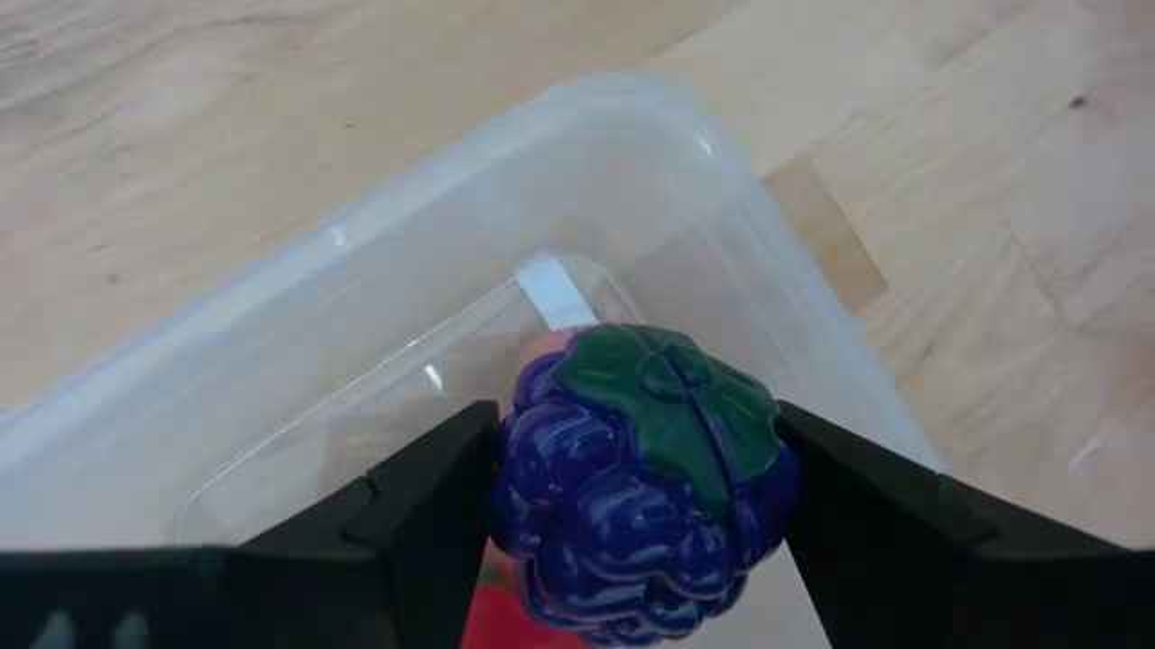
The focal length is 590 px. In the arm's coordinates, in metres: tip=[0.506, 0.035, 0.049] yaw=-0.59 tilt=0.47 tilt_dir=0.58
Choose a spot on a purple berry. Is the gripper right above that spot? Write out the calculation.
Purple berry: at (641, 473)
Where the gripper would land: (636, 431)
Error right in the picture ≈ -0.008 m
Error up in the picture ≈ -0.002 m
Picture right, in the arm's axes = (cos(yaw), sin(yaw)) = (cos(-0.59), sin(-0.59)) = (0.831, -0.556)
Picture up, in the arm's axes = (-sin(yaw), cos(yaw)) = (0.556, 0.831)
Move = error right * picture right + error up * picture up = -0.008 * (0.831, -0.556) + (-0.002) * (0.556, 0.831) = (-0.008, 0.003) m
New position = tip + move = (0.506, 0.035) + (-0.008, 0.003) = (0.498, 0.038) m
Distance to move = sqrt((-0.008)^2 + 0.003^2) = 0.009 m
Lined up (within 0.02 m)? 0.009 < 0.02, so yes
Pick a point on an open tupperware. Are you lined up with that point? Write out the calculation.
Open tupperware: at (271, 343)
Where the gripper would land: (636, 431)
Error right in the picture ≈ -0.080 m
Error up in the picture ≈ 0.019 m
Picture right, in the arm's axes = (cos(yaw), sin(yaw)) = (cos(-0.59), sin(-0.59)) = (0.831, -0.556)
Picture up, in the arm's axes = (-sin(yaw), cos(yaw)) = (0.556, 0.831)
Move = error right * picture right + error up * picture up = -0.080 * (0.831, -0.556) + 0.019 * (0.556, 0.831) = (-0.056, 0.060) m
New position = tip + move = (0.506, 0.035) + (-0.056, 0.060) = (0.450, 0.095) m
Distance to move = sqrt((-0.056)^2 + 0.060^2) = 0.082 m
Lined up (within 0.02 m)? 0.082 >= 0.02, so no
